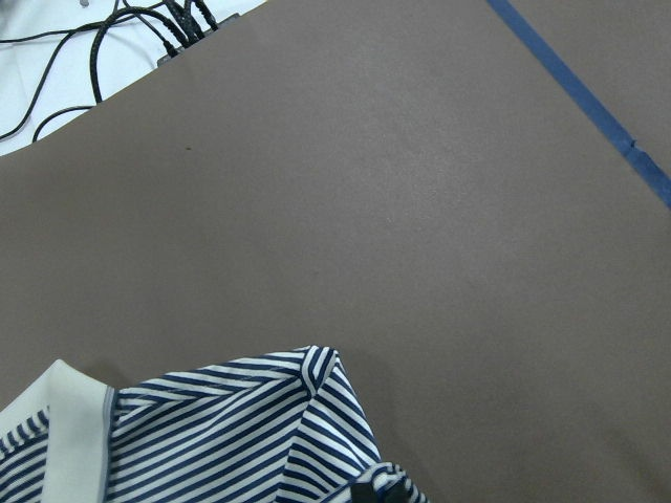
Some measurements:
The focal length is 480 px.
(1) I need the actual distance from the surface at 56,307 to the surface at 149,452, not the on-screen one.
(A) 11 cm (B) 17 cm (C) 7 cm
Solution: A
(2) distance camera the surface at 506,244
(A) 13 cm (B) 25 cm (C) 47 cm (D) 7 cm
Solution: B
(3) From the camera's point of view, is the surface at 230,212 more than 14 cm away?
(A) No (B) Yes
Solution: B
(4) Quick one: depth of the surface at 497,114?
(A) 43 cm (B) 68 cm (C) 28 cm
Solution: C
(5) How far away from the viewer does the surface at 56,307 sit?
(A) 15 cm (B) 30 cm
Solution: B
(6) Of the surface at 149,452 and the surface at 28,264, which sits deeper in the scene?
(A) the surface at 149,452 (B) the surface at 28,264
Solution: B
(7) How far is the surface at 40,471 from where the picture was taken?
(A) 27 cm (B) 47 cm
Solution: A
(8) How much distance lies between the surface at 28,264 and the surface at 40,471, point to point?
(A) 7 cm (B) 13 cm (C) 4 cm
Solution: B
